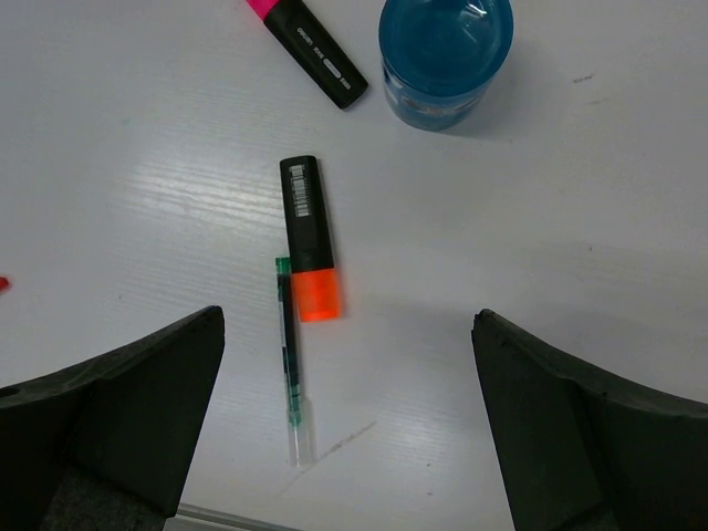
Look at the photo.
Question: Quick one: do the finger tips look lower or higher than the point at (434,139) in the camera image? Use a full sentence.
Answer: The finger tips are lower in the camera image.

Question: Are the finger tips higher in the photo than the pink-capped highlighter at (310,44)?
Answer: No.

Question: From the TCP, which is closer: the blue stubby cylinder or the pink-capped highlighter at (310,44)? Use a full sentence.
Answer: Comparing distances from the fingertips to the blue stubby cylinder and to the pink-capped highlighter at (310,44), the shorter one belongs to the blue stubby cylinder.

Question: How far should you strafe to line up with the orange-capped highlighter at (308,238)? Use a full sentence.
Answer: The lateral offset of the orange-capped highlighter at (308,238) from the gripper fingertips is 3.0cm to the left.

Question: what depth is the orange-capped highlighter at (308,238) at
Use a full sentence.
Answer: Along the camera's viewing axis, the orange-capped highlighter at (308,238) is 27.2cm out.

